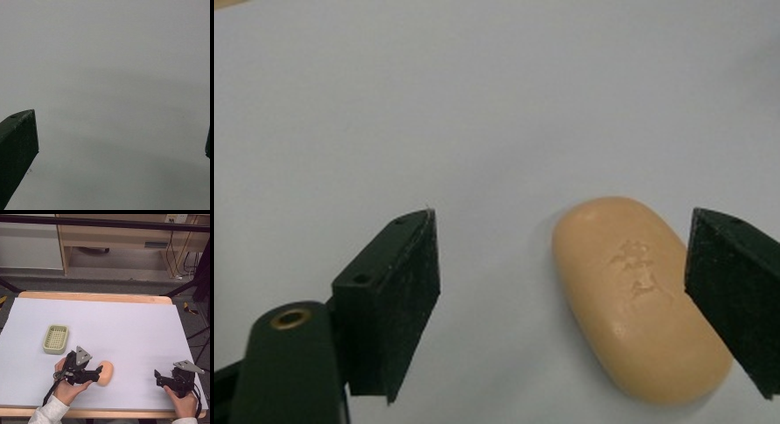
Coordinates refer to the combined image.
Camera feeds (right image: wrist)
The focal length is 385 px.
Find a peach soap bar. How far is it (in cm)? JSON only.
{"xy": [636, 306], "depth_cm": 14.7}
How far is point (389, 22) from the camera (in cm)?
30.1
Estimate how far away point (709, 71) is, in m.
0.27
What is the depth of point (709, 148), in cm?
22.5
